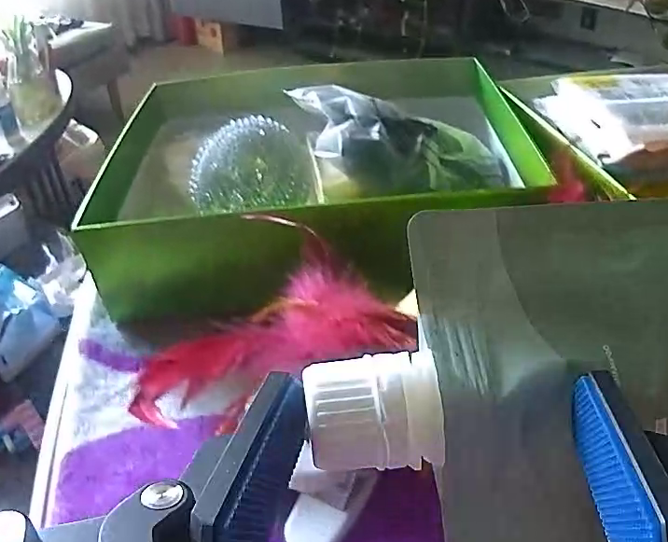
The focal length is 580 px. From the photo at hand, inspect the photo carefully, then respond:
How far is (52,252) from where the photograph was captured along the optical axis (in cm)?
75.5

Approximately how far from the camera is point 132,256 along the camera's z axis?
31.6 cm

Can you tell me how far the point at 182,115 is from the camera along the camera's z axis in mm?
470

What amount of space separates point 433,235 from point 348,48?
1.990 m

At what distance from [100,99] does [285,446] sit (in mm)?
2304

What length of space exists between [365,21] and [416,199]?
1.744m

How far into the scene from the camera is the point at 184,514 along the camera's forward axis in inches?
3.00

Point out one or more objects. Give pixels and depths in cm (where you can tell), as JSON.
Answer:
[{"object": "flat grey-green pouch", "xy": [614, 305], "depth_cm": 12.5}, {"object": "clear spiky ball", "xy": [250, 161]}, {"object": "dark bag", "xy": [409, 146], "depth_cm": 36.6}, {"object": "white screw cap", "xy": [367, 411], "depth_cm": 11.8}]

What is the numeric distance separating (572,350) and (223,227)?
0.706 feet

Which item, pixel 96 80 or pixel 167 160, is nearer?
pixel 167 160

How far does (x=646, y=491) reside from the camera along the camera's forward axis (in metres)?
0.072

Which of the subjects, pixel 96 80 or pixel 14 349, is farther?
pixel 96 80

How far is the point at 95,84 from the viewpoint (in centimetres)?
180.1

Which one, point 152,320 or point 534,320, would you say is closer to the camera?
point 534,320

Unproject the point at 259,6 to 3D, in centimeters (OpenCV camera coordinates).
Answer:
(-32.3, -101.8, 208.7)

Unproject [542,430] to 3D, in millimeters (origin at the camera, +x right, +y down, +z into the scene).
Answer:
(45, 36, 119)

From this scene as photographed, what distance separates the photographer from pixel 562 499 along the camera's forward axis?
116 mm

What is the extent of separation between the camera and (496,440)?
119 millimetres
